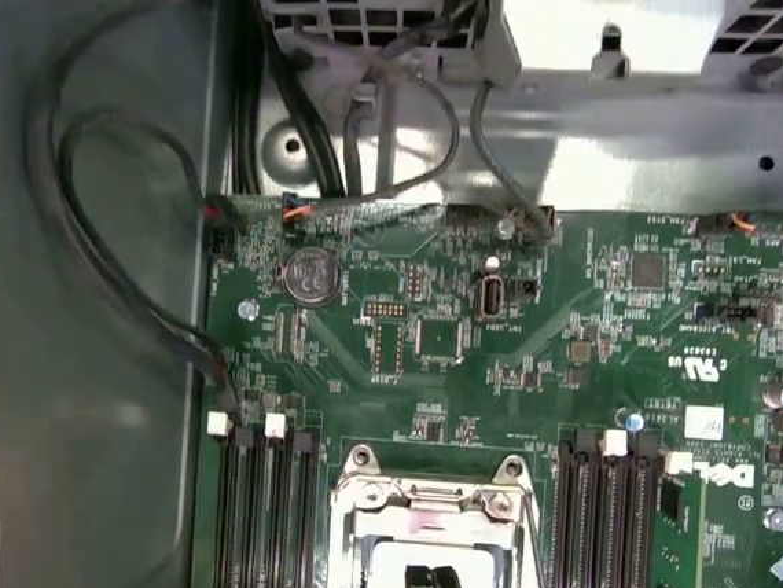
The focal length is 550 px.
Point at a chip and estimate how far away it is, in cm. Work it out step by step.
Location: (649, 267)
Endpoints: (647, 253), (647, 287)
Size in pixels = 287 − 253 = 34 px
True size ≈ 1.2 cm
Distance from the camera = focal length × true size / size in pixels = 550 × 1.2 / 34 = 19.4 cm
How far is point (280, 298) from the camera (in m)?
0.21
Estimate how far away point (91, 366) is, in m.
0.14
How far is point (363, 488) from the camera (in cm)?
19.6
